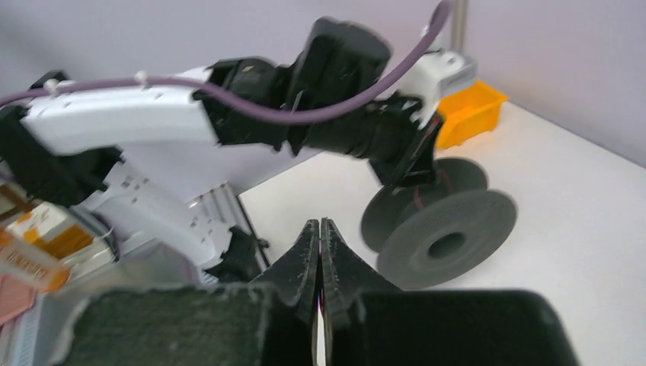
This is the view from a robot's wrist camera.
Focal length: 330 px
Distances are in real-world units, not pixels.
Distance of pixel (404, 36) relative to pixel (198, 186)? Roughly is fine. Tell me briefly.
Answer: Straight line: 639 millimetres.
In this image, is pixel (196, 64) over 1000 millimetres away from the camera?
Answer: no
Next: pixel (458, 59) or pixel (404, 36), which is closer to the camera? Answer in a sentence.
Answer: Pixel (458, 59) is in front.
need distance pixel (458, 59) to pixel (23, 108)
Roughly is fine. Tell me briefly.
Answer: Looks like 411 millimetres.
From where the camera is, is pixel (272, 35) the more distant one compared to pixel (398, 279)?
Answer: yes
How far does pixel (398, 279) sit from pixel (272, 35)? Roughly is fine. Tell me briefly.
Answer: Roughly 536 millimetres in a straight line.
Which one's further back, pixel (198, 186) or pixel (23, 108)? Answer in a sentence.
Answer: Pixel (198, 186) is further.
